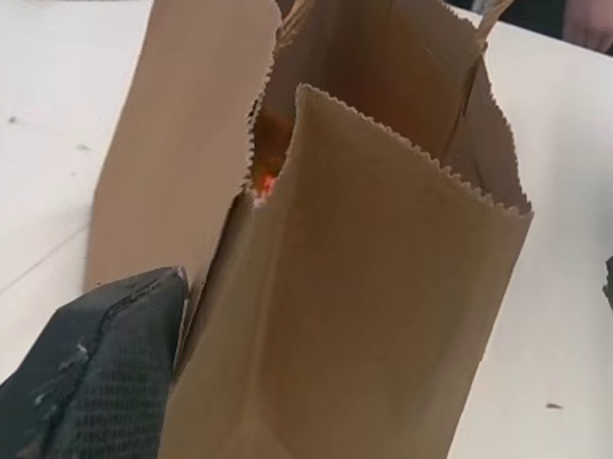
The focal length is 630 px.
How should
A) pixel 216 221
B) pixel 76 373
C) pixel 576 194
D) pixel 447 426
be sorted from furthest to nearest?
pixel 576 194 > pixel 447 426 > pixel 216 221 > pixel 76 373

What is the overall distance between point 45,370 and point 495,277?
83 millimetres

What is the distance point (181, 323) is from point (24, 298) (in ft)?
0.661

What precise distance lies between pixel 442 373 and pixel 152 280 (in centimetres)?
7.2

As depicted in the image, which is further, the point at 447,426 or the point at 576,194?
the point at 576,194

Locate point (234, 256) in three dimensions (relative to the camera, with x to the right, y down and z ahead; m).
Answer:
(-0.011, 0.004, 0.103)

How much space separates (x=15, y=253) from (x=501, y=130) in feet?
0.769

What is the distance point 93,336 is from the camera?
73 millimetres

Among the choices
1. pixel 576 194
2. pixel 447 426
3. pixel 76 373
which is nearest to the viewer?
pixel 76 373

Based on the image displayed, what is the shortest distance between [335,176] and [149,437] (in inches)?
2.57

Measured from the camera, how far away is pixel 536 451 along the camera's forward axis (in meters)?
0.246

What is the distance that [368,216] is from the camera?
0.129 metres

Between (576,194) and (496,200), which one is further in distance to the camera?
(576,194)

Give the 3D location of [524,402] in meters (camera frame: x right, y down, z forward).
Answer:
(0.093, 0.074, 0.264)

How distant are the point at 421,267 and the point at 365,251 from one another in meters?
0.013

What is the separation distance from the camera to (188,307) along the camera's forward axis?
10.1 centimetres

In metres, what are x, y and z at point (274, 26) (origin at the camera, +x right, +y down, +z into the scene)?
(-0.006, -0.038, 0.118)

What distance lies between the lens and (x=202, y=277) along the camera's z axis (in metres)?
0.105

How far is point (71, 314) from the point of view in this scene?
0.080 meters

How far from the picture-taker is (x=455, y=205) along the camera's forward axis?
0.118 meters

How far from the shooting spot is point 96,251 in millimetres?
257

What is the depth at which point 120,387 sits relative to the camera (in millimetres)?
72
